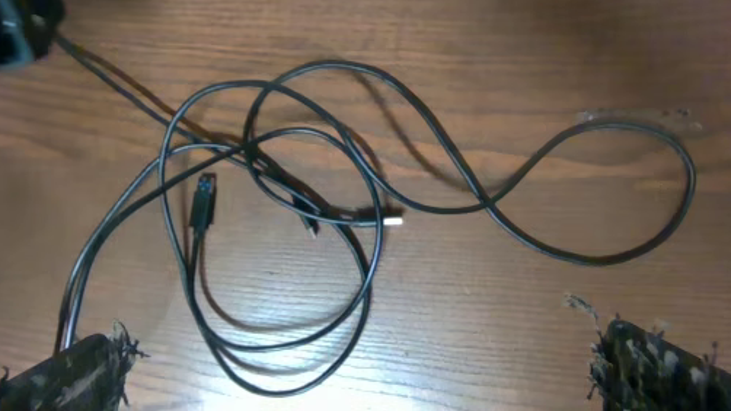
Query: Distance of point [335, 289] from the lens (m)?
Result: About 0.348m.
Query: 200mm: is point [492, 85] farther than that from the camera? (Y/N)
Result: Y.
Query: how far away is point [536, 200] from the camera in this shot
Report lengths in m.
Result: About 0.336m.
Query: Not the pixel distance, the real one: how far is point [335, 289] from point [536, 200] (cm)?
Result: About 15.7cm.
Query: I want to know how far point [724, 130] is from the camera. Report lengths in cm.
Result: About 32.6cm.
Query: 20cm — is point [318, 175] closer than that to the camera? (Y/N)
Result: N.
